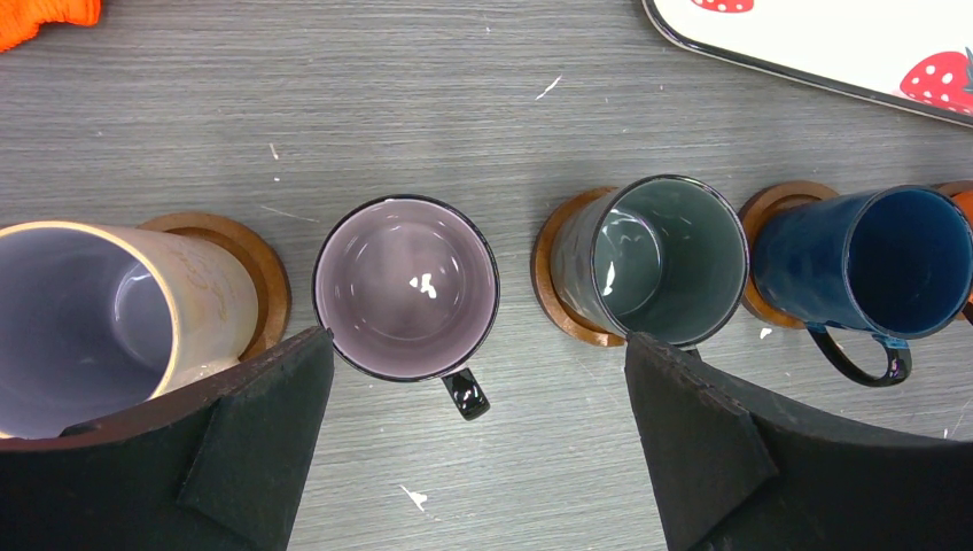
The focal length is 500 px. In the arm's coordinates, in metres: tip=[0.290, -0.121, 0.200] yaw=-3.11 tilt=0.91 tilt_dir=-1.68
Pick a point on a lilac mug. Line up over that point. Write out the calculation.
Lilac mug: at (406, 278)
Spot straight below the gripper: (435, 313)
Gap right in the image ≈ -0.018 m
Gap up in the image ≈ 0.023 m
Image right, in the arm's axes = (cos(yaw), sin(yaw)) = (cos(-3.11), sin(-3.11)) = (-1.000, -0.032)
Image up, in the arm's axes = (-sin(yaw), cos(yaw)) = (0.032, -1.000)
Move = gap right · image right + gap up · image up = -0.018 · (-1.000, -0.032) + 0.023 · (0.032, -1.000) = (0.019, -0.022) m
New position = tip + move = (0.290, -0.121) + (0.019, -0.022) = (0.309, -0.143) m
Distance to move = √(0.019² + (-0.022)²) = 0.029 m
Lined up before moving (within 0.02 m)? 0.029 ≥ 0.02, so no
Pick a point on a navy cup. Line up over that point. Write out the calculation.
Navy cup: at (863, 257)
Spot straight below the gripper: (435, 313)
Gap right in the image ≈ 0.299 m
Gap up in the image ≈ 0.038 m
Image right, in the arm's axes = (cos(yaw), sin(yaw)) = (cos(-3.11), sin(-3.11)) = (-1.000, -0.032)
Image up, in the arm's axes = (-sin(yaw), cos(yaw)) = (0.032, -1.000)
Move = gap right · image right + gap up · image up = 0.299 · (-1.000, -0.032) + 0.038 · (0.032, -1.000) = (-0.298, -0.048) m
New position = tip + move = (0.290, -0.121) + (-0.298, -0.048) = (-0.008, -0.169) m
Distance to move = √((-0.298)² + (-0.048)²) = 0.302 m
Lined up before moving (within 0.02 m)? 0.302 ≥ 0.02, so no
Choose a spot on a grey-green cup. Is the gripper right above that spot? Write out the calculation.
Grey-green cup: at (650, 264)
Spot straight below the gripper: (435, 313)
Gap right in the image ≈ 0.147 m
Gap up in the image ≈ 0.032 m
Image right, in the arm's axes = (cos(yaw), sin(yaw)) = (cos(-3.11), sin(-3.11)) = (-1.000, -0.032)
Image up, in the arm's axes = (-sin(yaw), cos(yaw)) = (0.032, -1.000)
Move = gap right · image right + gap up · image up = 0.147 · (-1.000, -0.032) + 0.032 · (0.032, -1.000) = (-0.146, -0.037) m
New position = tip + move = (0.290, -0.121) + (-0.146, -0.037) = (0.144, -0.158) m
Distance to move = √((-0.146)² + (-0.037)²) = 0.151 m
Lined up (within 0.02 m)? 0.151 ≥ 0.02, so no
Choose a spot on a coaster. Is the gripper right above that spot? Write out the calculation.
Coaster: at (204, 226)
Spot straight below the gripper: (435, 313)
Gap right in the image ≈ -0.138 m
Gap up in the image ≈ 0.053 m
Image right, in the arm's axes = (cos(yaw), sin(yaw)) = (cos(-3.11), sin(-3.11)) = (-1.000, -0.032)
Image up, in the arm's axes = (-sin(yaw), cos(yaw)) = (0.032, -1.000)
Move = gap right · image right + gap up · image up = -0.138 · (-1.000, -0.032) + 0.053 · (0.032, -1.000) = (0.140, -0.049) m
New position = tip + move = (0.290, -0.121) + (0.140, -0.049) = (0.430, -0.170) m
Distance to move = √(0.140² + (-0.049)²) = 0.148 m
Lined up (within 0.02 m)? 0.148 ≥ 0.02, so no
